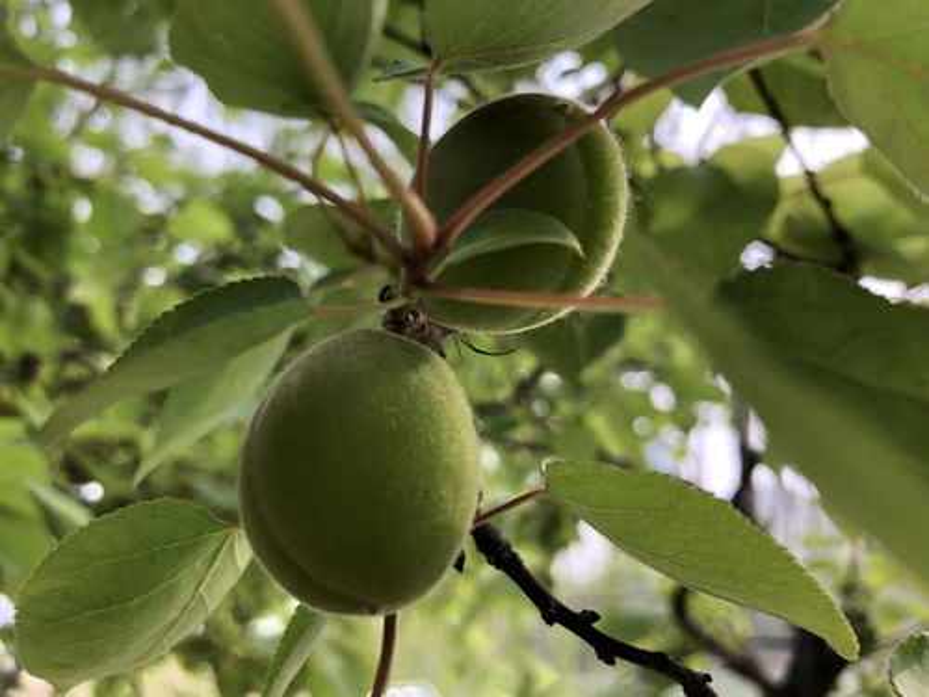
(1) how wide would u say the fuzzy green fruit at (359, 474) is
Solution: 30 mm
